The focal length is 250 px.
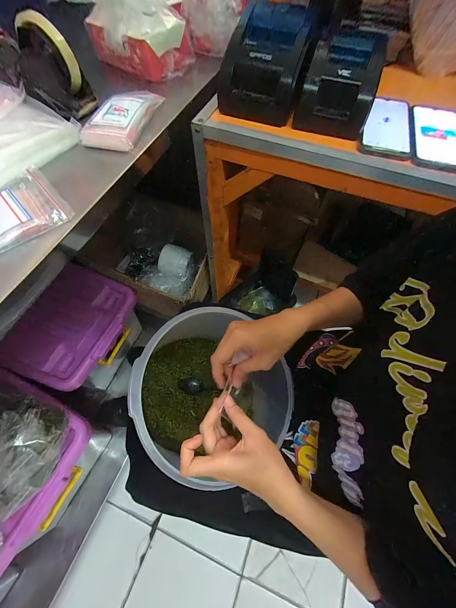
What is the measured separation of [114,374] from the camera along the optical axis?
951 millimetres

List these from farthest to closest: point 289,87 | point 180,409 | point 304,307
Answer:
1. point 180,409
2. point 289,87
3. point 304,307

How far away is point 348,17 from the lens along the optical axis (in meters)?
0.528

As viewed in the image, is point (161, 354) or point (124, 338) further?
point (124, 338)

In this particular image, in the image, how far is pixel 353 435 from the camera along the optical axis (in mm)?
326

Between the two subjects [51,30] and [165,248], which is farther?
[165,248]

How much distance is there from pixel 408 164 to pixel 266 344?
0.363 m

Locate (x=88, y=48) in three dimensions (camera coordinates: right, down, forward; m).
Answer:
(-0.311, -0.570, 0.553)

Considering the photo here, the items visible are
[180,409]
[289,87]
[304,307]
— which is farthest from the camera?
[180,409]

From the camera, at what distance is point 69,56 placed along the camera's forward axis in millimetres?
383

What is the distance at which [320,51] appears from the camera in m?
0.386

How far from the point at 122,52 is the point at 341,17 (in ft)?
1.501

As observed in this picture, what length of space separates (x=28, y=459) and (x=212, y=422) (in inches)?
19.47

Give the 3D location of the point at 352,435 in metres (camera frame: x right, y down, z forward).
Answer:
(0.164, 0.173, 0.328)

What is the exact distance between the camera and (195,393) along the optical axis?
523 mm

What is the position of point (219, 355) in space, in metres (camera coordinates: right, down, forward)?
(-0.010, 0.063, 0.303)

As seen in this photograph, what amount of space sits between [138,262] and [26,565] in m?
0.993

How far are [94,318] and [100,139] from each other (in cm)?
55.8

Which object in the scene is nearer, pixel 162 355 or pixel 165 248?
pixel 162 355

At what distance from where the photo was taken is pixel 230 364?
322 millimetres

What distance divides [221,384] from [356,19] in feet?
2.695

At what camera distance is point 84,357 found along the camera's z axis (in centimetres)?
74.3

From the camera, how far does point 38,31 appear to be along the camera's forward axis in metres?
0.366
